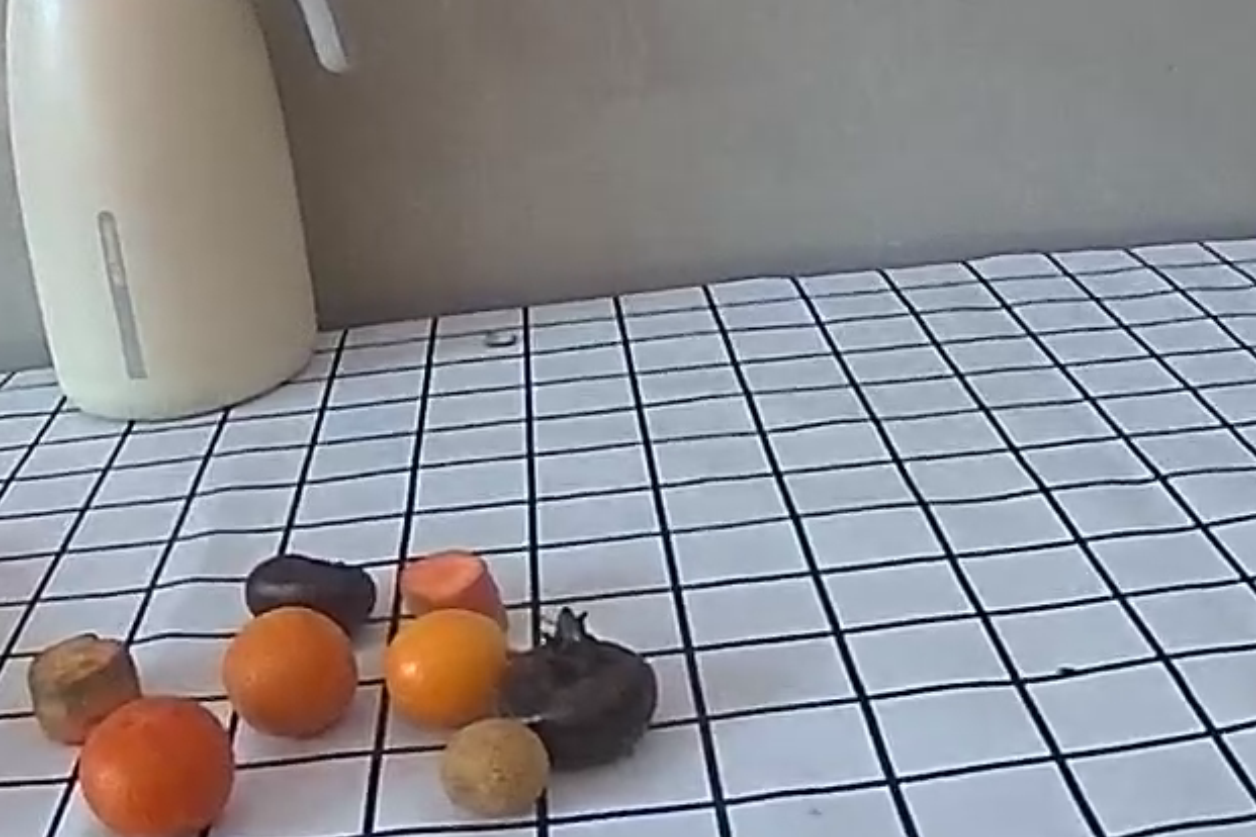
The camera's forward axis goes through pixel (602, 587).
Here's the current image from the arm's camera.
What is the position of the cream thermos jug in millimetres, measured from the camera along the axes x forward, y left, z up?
[641, 168, 154]
